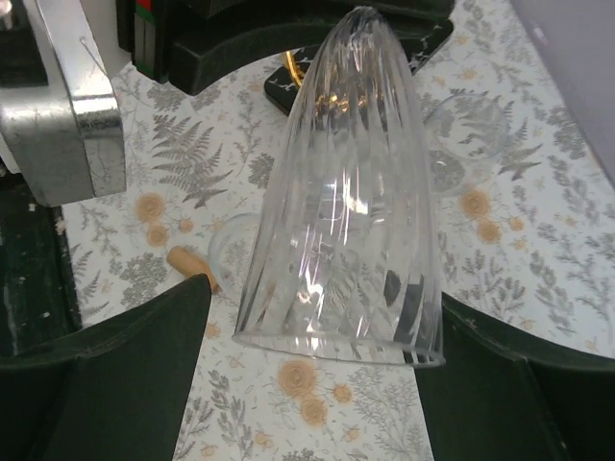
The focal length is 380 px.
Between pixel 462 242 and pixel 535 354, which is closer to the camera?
pixel 535 354

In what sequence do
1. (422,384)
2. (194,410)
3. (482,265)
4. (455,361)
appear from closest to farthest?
(455,361) < (422,384) < (194,410) < (482,265)

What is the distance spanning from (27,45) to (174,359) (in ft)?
0.277

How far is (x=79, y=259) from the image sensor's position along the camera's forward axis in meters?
0.486

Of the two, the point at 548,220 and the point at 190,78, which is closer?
the point at 190,78

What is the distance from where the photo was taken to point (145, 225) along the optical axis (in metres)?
0.495

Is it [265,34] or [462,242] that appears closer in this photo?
[265,34]

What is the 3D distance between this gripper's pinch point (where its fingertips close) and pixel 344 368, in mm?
332

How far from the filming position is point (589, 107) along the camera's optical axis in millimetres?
507

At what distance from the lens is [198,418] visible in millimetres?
438

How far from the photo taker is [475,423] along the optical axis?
0.274 ft

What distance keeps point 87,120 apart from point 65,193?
29 millimetres

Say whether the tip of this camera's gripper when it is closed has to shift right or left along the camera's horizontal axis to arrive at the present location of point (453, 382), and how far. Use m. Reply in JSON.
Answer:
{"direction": "right", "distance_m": 0.039}

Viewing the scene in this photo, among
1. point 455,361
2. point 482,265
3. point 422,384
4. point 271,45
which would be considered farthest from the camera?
point 482,265

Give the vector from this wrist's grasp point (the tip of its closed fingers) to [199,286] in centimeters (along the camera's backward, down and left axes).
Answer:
(1.3, 0.0, 3.8)

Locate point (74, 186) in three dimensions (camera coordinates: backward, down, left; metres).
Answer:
(-0.099, -0.013, 0.062)

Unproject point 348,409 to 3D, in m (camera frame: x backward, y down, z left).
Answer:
(-0.436, 0.203, -0.047)

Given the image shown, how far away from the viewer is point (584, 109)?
0.512 m

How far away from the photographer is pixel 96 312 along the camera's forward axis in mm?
470

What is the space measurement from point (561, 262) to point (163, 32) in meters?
0.517

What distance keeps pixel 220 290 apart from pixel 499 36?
0.537 m

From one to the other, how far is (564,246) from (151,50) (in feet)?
1.710

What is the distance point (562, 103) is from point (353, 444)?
530 mm

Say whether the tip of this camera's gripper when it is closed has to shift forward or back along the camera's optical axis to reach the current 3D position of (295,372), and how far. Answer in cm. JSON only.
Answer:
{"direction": "forward", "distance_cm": 29.9}

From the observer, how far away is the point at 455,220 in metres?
0.486

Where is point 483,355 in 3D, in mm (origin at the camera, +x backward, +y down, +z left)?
(-79, 26, -37)

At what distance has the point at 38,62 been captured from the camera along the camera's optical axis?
0.234ft
